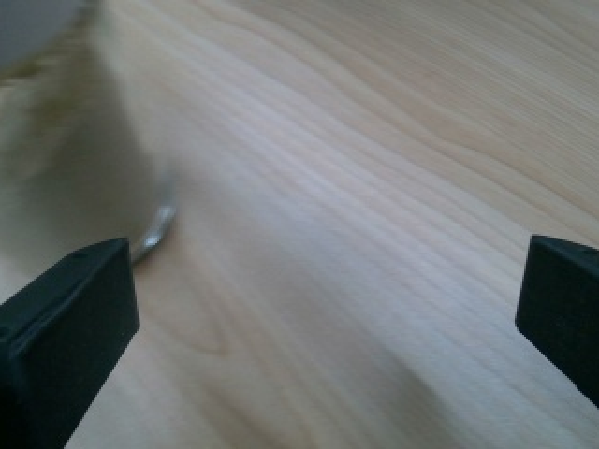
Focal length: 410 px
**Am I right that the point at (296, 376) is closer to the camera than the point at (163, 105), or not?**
yep

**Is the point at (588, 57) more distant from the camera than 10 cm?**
yep

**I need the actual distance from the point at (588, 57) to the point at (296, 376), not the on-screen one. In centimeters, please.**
25.0

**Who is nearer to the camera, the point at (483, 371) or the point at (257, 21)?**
point at (483, 371)

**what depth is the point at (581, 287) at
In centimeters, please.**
8.0

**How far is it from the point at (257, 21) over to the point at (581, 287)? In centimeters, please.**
23.7

